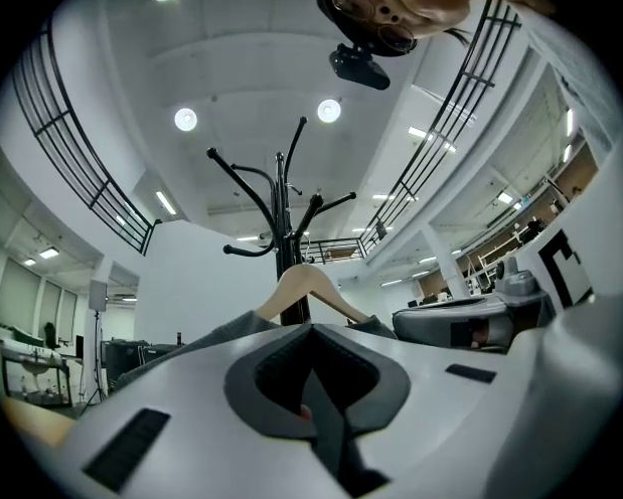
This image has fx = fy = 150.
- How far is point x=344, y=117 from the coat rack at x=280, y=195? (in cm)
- 470 cm
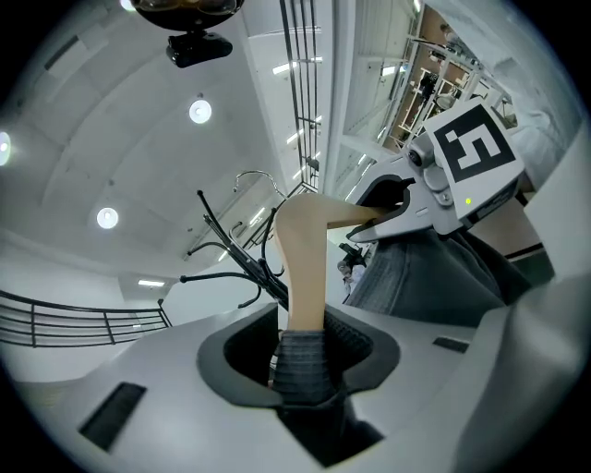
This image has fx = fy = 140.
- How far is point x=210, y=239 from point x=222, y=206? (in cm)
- 159 cm
